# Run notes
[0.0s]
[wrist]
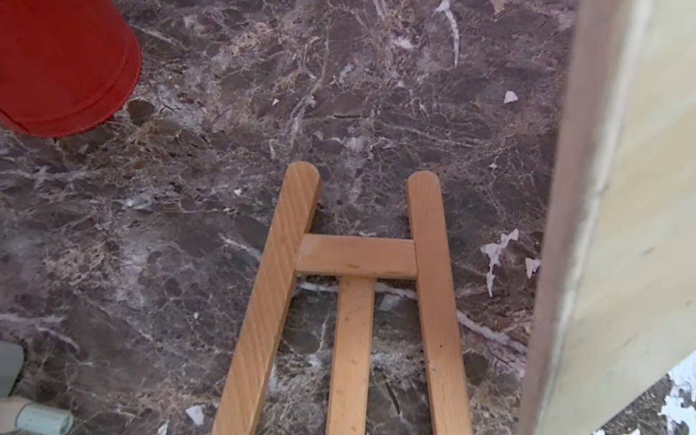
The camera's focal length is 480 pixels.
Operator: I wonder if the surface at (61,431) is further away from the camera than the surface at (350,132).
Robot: no
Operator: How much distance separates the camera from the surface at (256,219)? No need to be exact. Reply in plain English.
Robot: The distance from the camera to the surface at (256,219) is 0.30 meters.
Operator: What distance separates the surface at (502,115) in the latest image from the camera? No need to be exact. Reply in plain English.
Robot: Measured from the camera, the surface at (502,115) in the latest image is 0.31 meters away.
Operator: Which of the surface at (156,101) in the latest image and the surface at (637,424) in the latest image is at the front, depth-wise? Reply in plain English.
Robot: Out of the surface at (156,101) in the latest image and the surface at (637,424) in the latest image, closest to the camera is the surface at (637,424) in the latest image.
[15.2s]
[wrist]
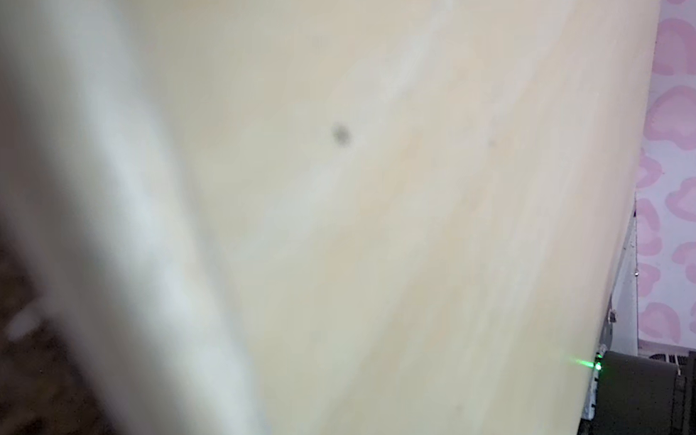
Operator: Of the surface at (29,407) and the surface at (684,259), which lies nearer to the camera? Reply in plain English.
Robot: Between the surface at (29,407) and the surface at (684,259), the lens is nearest to the surface at (29,407).
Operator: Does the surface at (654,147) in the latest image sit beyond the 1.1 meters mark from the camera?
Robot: no
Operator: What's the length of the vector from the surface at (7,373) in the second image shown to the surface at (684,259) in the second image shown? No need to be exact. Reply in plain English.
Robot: The segment joining the surface at (7,373) in the second image shown and the surface at (684,259) in the second image shown has a length of 0.68 meters.
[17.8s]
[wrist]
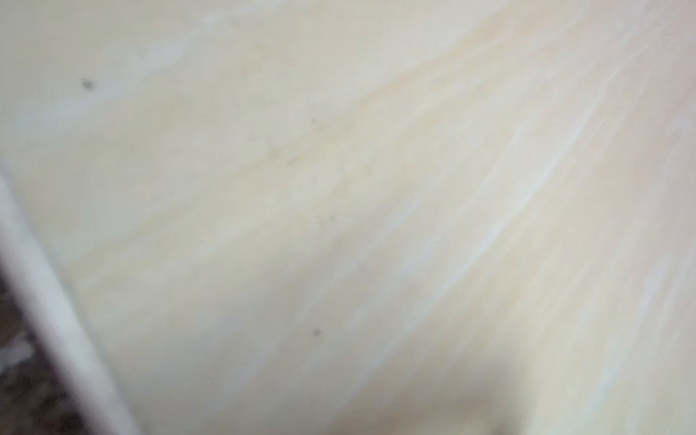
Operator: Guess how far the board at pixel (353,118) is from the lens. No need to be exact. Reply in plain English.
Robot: Looking through the camera, the board at pixel (353,118) is about 0.08 meters away.
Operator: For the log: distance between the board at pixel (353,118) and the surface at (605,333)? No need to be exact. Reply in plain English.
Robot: distance from the board at pixel (353,118) to the surface at (605,333) is roughly 0.10 meters
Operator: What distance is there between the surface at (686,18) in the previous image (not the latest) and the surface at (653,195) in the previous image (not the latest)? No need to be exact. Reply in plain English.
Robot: The surface at (653,195) in the previous image (not the latest) lies at a distance from the surface at (686,18) in the previous image (not the latest) of about 0.20 meters.
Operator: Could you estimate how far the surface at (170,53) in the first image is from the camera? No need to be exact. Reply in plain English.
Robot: Seen from the camera, the surface at (170,53) in the first image lies at a depth of 0.33 meters.
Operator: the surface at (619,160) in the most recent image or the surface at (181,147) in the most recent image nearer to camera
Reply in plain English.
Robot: Comparing the surface at (619,160) in the most recent image and the surface at (181,147) in the most recent image, the smaller distance from the camera belongs to the surface at (181,147) in the most recent image.
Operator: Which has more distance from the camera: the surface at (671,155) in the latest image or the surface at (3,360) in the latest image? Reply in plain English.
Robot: Of the surface at (3,360) in the latest image and the surface at (671,155) in the latest image, the one with the larger depth is the surface at (671,155) in the latest image.
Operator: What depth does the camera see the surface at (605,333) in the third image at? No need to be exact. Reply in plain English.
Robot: Looking through the camera, the surface at (605,333) in the third image is about 0.13 meters away.
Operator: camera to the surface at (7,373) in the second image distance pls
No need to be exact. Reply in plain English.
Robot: In camera coordinates, the surface at (7,373) in the second image has a depth of 0.07 meters.
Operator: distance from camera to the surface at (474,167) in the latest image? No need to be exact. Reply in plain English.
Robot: The estimated depth of the surface at (474,167) in the latest image from the camera is 0.09 meters.
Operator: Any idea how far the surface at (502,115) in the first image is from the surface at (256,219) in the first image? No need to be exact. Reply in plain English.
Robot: The estimated distance from the surface at (256,219) in the first image to the surface at (502,115) in the first image is 0.17 meters.
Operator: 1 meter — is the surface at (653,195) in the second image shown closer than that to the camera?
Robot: yes
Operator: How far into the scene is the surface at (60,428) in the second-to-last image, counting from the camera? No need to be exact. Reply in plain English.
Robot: The camera is separated from the surface at (60,428) in the second-to-last image by 0.07 meters.
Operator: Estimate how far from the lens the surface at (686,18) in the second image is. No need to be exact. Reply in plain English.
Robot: The camera sees the surface at (686,18) in the second image at a depth of 0.44 meters.
